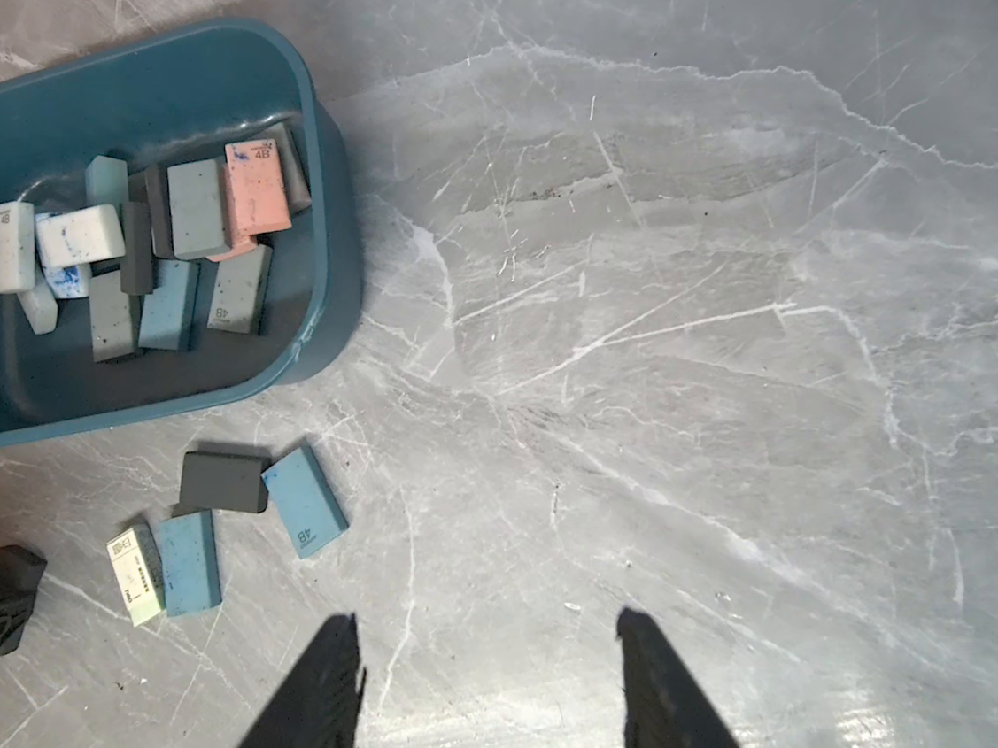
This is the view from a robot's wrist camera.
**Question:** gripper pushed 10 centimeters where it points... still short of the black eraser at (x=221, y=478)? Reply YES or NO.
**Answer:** YES.

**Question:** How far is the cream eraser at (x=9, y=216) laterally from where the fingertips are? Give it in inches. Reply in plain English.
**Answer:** The TCP must translate sideways to align with the cream eraser at (x=9, y=216), by 10.1 inches left.

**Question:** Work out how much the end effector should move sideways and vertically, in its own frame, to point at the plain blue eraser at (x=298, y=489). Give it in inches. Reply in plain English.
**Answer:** The sideways and vertical offset from the gripper's axis to the plain blue eraser at (x=298, y=489) is 3.7 inches left and 4.5 inches down.

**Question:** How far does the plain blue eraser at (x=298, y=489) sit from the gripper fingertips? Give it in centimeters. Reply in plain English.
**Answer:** The distance separating the plain blue eraser at (x=298, y=489) from the fingertips is 22.0 centimeters.

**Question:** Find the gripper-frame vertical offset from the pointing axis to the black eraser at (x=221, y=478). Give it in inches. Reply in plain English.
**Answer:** The up/down offset of the black eraser at (x=221, y=478) from the tool axis, in the gripper's own frame, is 4.6 inches down.

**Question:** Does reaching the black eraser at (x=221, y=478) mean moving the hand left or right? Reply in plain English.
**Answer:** The lateral correction needed for the black eraser at (x=221, y=478) is to the left.

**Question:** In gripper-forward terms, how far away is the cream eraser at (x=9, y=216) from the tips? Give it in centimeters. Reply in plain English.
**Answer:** The approach depth from the fingertips to the cream eraser at (x=9, y=216) is about 23.9 centimeters.

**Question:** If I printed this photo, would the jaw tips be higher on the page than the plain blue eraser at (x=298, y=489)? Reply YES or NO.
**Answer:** NO.

